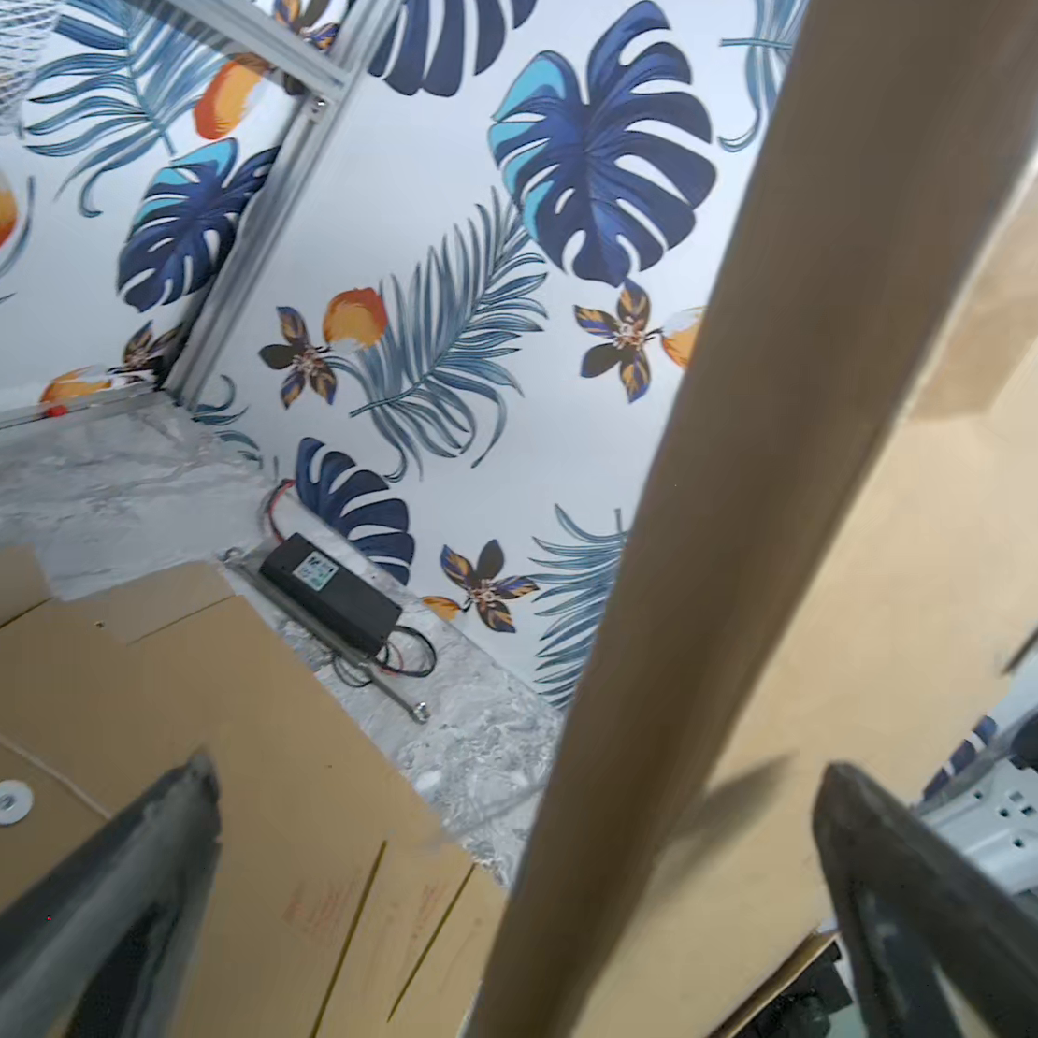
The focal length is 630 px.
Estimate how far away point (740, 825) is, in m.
0.097
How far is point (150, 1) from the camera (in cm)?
45.8
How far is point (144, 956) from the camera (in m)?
0.082
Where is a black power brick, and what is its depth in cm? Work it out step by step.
Pixel: (309, 576)
Endpoints: (275, 550), (387, 635)
Size in the image = √((387 - 275)² + (635 - 550)²) = 141 px
True size ≈ 13.8 cm
Depth = focal length · true size / size in the image = 630 · 13.8 / 141 = 61.7 cm
